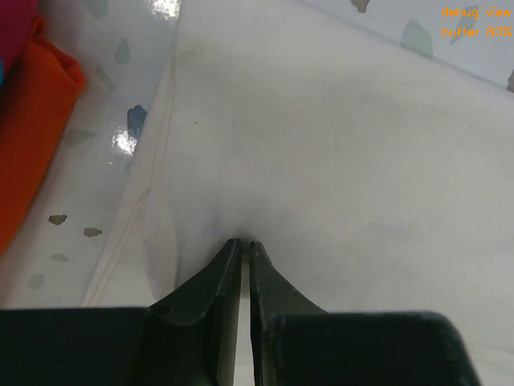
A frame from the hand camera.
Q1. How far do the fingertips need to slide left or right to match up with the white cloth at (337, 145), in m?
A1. 0.042 m to the right

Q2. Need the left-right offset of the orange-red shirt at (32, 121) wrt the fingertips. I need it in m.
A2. 0.075 m to the left

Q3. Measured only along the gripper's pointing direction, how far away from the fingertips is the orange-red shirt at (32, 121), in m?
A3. ~0.015 m

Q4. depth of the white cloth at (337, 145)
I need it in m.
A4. ~0.138 m

